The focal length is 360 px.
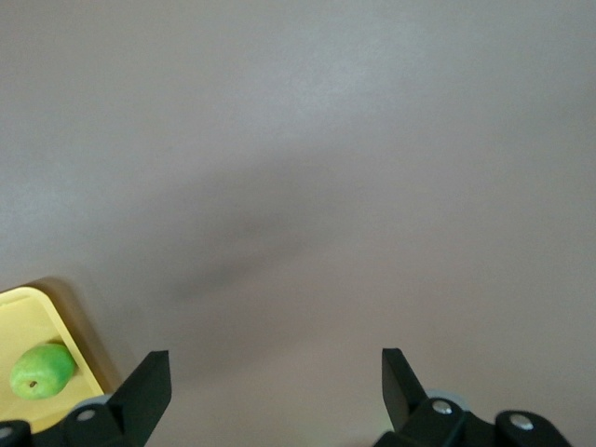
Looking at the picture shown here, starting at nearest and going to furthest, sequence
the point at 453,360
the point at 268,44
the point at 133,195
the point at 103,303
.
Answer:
1. the point at 268,44
2. the point at 133,195
3. the point at 103,303
4. the point at 453,360

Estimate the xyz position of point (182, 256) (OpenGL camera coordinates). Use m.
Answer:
(-0.187, -0.050, -0.571)

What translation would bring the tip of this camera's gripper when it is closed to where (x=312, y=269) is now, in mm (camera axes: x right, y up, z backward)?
(31, -13, -421)

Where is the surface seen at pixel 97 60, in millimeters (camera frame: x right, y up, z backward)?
(-280, 228, -493)

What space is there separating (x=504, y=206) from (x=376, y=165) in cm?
21.8

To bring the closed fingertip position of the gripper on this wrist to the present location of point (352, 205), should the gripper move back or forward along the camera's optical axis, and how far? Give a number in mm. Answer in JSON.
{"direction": "forward", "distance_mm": 396}

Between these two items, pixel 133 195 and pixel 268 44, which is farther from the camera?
pixel 133 195

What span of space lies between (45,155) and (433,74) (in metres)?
0.577

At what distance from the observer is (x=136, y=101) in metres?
0.509

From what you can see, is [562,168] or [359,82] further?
[562,168]

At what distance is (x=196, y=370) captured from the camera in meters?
0.625

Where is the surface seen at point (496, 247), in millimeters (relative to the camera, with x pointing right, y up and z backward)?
(321, -36, -585)

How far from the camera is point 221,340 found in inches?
24.09

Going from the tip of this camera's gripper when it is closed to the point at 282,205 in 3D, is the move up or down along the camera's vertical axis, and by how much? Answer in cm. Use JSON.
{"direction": "up", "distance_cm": 9.0}

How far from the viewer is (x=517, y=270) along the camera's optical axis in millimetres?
598

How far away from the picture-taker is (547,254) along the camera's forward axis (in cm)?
59.2

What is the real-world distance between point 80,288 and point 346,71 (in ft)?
1.752

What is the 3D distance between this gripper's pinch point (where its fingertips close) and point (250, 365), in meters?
0.504

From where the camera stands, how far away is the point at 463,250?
58.5 cm

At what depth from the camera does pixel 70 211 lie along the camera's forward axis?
0.546m

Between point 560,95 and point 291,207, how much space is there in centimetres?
43.0

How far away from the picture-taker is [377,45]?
19.71 inches

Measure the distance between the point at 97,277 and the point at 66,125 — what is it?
23.5 centimetres

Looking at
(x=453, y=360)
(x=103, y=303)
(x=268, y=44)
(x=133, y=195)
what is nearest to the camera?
(x=268, y=44)

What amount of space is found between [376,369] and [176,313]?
1.182ft

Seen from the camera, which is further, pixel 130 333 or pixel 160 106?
pixel 130 333

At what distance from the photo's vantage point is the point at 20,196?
53.7 cm
